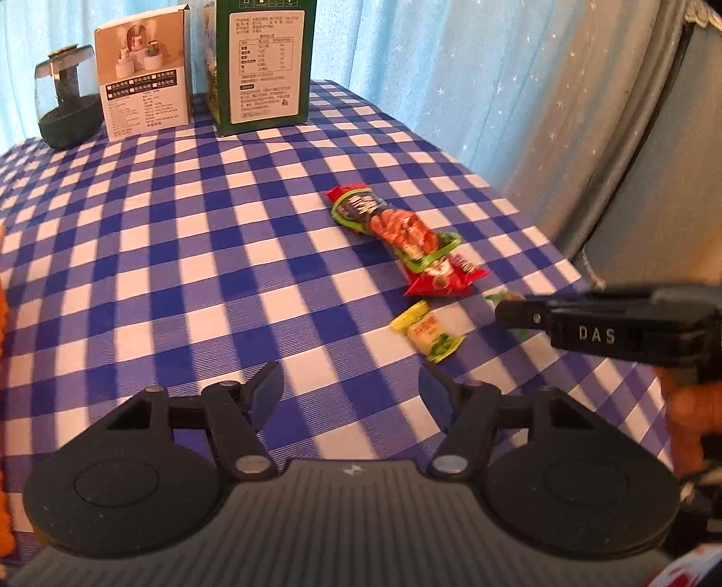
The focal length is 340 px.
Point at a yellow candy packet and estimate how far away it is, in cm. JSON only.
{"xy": [417, 323], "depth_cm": 23.1}
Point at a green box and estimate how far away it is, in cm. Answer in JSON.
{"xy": [259, 44], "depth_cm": 32.6}
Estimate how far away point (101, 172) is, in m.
0.323
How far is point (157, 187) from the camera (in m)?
0.309
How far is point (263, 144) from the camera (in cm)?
38.0
